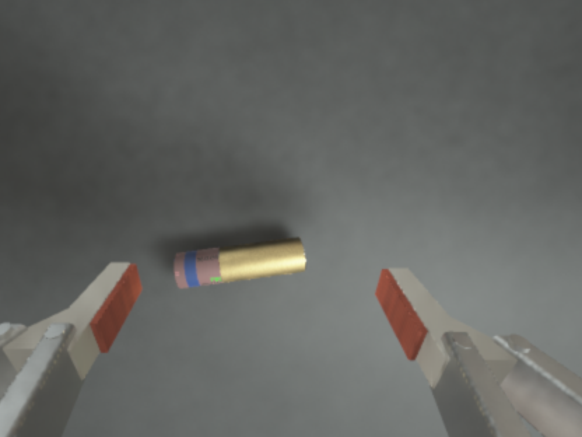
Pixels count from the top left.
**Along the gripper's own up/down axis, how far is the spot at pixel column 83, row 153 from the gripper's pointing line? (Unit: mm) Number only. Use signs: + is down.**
-35

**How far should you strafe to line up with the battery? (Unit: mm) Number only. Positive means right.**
-9

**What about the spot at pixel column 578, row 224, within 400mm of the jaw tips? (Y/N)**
Y.

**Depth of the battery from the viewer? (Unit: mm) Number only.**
133

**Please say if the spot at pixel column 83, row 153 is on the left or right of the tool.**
left

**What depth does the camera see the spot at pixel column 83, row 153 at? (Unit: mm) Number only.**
139

